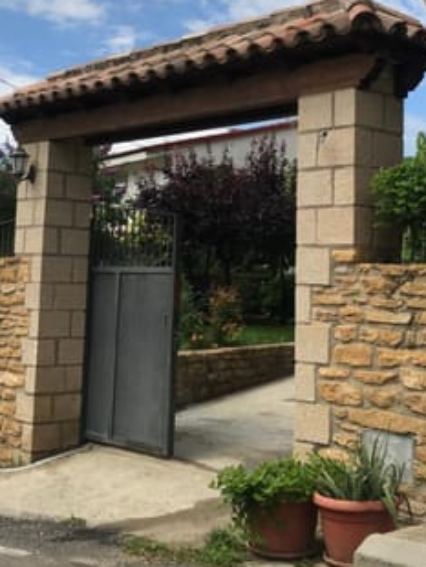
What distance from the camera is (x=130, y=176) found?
22082mm

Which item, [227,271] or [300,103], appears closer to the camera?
[300,103]

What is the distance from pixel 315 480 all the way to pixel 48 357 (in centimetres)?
430

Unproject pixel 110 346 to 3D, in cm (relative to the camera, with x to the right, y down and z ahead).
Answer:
(-104, 63, 946)

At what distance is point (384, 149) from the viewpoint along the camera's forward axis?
21.8 ft

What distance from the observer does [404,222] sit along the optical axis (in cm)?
623

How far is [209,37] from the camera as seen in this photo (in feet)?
26.7

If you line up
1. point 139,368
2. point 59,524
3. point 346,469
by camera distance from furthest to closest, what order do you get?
point 139,368 → point 59,524 → point 346,469

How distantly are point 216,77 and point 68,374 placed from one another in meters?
3.70

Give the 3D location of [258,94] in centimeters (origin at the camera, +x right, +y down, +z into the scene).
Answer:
(37, -152, 720)

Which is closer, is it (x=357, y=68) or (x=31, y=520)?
(x=357, y=68)

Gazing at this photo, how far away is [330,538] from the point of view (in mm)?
5698

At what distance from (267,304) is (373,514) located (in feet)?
37.5

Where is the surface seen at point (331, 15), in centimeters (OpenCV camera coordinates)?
(86, -193, 642)

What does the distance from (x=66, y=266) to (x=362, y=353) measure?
4208mm

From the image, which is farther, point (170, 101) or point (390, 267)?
point (170, 101)

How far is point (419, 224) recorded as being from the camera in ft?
20.3

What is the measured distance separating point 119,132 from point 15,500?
3.47m

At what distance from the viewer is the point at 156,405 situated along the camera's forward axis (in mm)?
8941

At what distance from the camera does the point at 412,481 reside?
602cm

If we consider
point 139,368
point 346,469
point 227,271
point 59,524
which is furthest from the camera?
point 227,271

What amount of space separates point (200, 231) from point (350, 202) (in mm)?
10252

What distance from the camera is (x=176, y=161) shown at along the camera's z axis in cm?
1757
